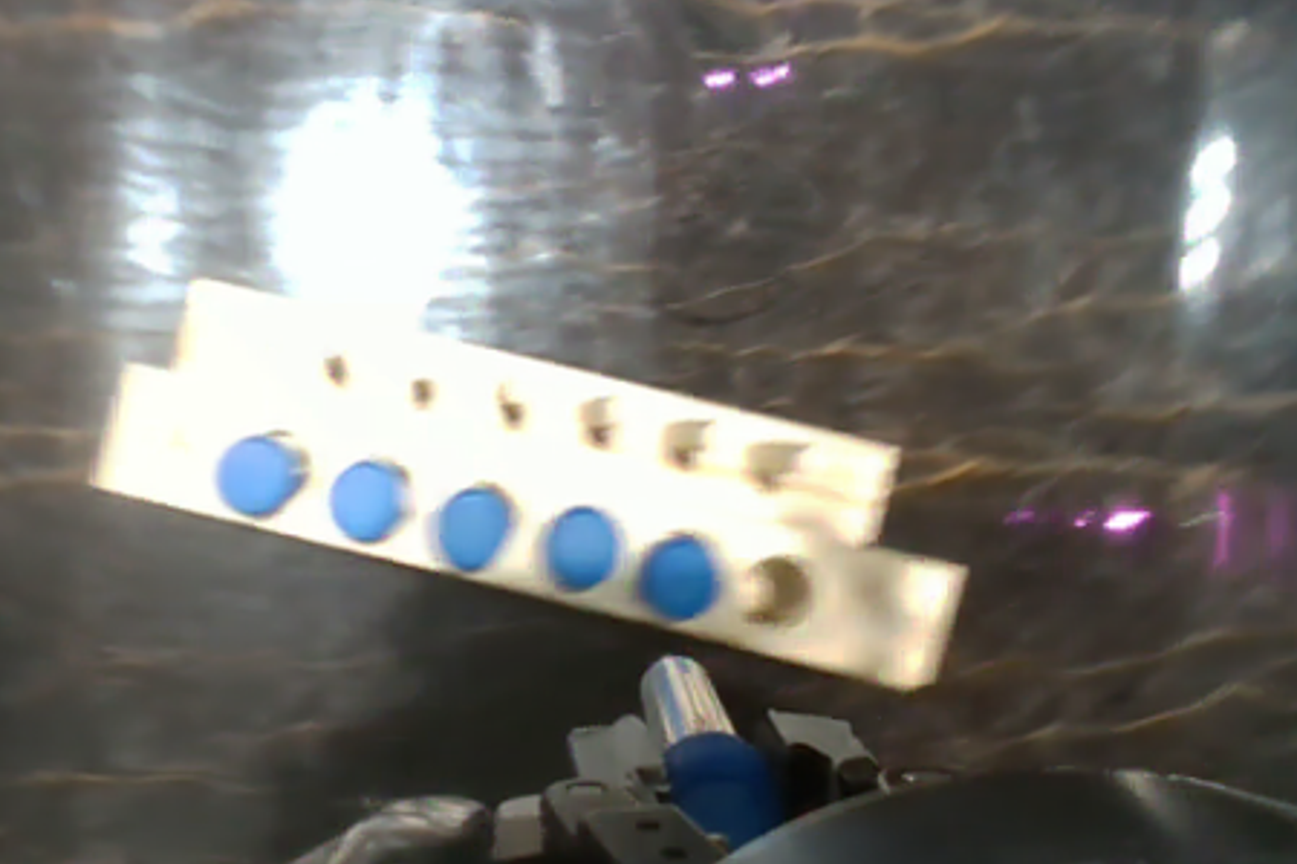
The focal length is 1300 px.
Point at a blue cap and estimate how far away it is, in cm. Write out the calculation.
Pixel: (261, 466)
Endpoints: (228, 505), (287, 446)
Apparent span = sqrt((287 - 228)^2 + (505 - 446)^2) = 83 px
Real span ≈ 2.1 cm
Distance = focal length * real span / apparent span = 1300 * 2.1 / 83 = 32.9 cm
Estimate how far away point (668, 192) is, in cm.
43.8
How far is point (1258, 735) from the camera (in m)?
0.47
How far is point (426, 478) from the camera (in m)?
0.35
